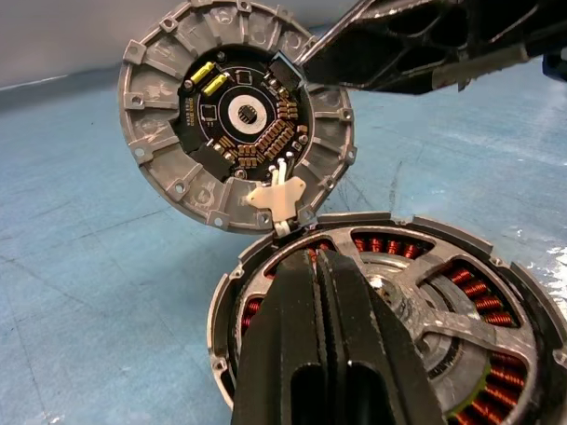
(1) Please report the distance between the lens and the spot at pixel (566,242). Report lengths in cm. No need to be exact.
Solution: 21 centimeters
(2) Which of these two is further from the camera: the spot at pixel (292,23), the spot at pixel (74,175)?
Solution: the spot at pixel (74,175)
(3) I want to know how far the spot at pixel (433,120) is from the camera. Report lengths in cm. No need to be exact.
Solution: 36 centimeters
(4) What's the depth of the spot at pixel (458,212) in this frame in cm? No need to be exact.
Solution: 25 centimeters
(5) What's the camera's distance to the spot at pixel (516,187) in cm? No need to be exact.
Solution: 26 centimeters
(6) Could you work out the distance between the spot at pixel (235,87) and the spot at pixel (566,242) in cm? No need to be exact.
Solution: 21 centimeters
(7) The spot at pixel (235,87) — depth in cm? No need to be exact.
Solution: 13 centimeters
